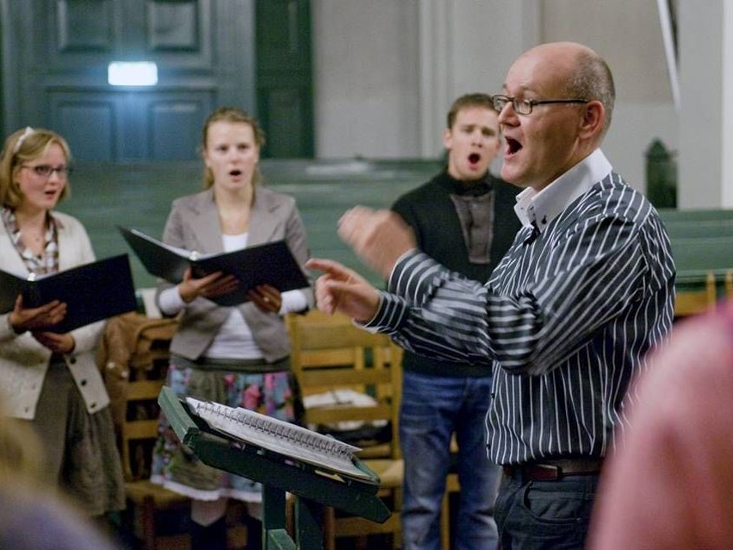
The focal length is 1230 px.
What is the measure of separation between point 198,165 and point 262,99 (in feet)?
6.07

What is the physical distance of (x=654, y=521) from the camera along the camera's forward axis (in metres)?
0.69

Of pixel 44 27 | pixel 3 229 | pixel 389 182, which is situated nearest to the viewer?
pixel 3 229

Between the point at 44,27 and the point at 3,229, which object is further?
the point at 44,27

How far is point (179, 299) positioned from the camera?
3778mm

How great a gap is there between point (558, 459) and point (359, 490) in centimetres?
36

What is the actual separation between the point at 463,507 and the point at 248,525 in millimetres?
729

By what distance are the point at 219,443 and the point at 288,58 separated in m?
8.16

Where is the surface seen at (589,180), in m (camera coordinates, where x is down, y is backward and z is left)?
(-0.18, -2.31, -0.42)

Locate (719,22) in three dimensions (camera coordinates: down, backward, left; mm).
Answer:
(-1336, -6557, -1873)

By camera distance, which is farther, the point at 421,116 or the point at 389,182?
the point at 421,116

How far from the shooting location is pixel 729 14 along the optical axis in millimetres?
6534

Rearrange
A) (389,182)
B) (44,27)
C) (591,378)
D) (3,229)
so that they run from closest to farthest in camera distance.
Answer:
(591,378) → (3,229) → (389,182) → (44,27)

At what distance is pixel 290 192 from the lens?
778 centimetres

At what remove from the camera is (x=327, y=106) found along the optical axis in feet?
33.7

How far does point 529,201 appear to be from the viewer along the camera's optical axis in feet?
7.72

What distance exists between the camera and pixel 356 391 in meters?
4.94

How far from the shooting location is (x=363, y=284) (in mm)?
2199

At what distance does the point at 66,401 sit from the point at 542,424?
79.7 inches

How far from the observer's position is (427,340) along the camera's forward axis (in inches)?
86.0

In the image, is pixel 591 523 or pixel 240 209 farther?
pixel 240 209

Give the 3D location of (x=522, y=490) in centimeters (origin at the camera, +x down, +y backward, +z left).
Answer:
(39, -225, -28)

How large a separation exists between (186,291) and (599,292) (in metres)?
1.84
